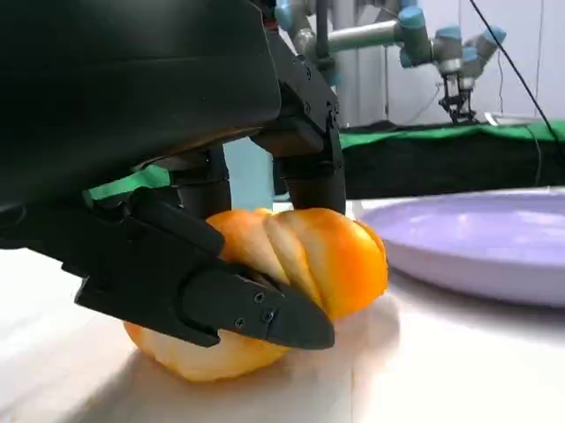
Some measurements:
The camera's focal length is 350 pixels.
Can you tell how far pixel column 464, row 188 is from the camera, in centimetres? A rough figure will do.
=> About 72 cm
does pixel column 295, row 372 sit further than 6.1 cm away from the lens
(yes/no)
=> Yes
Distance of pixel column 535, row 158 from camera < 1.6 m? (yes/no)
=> Yes
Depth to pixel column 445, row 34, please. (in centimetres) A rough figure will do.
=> About 106 cm
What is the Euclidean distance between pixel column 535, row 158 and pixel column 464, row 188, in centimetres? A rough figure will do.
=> About 14 cm
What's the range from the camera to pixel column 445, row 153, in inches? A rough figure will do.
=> About 29 in
